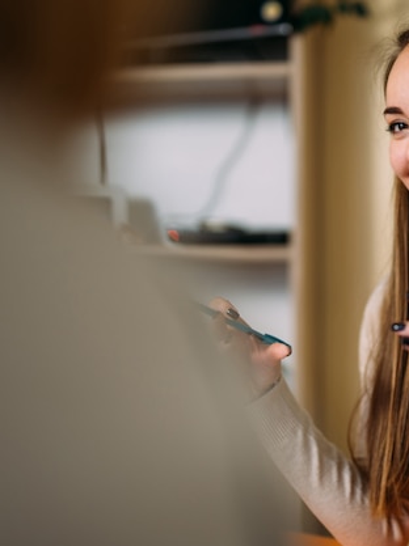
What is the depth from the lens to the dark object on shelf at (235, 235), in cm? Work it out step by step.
Edges: (167, 233), (289, 233)
Actual size parallel to the image plane ≈ 20.8 cm
Apparent size = 289 - 167 = 122 px
Focal length ≈ 1060 px
Distance from the camera = focal length × actual size / apparent size = 1060 × 20.8 / 122 = 180.7 cm
